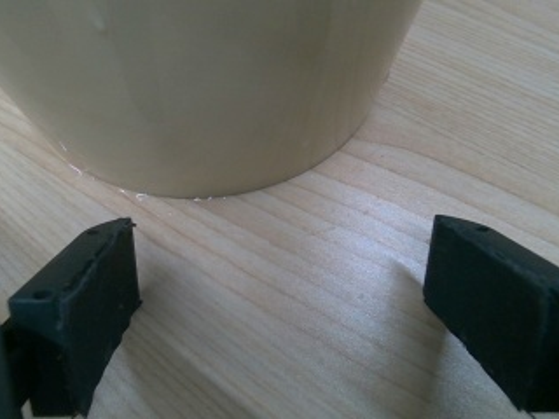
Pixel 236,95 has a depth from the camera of 8.0 centimeters.
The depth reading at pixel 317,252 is 11.0 centimeters.
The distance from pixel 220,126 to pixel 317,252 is 4.6 centimeters.
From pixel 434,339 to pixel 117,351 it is 8.1 centimeters.
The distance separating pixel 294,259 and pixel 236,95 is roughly 5.0 centimeters.
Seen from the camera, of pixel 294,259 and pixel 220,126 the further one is pixel 294,259.
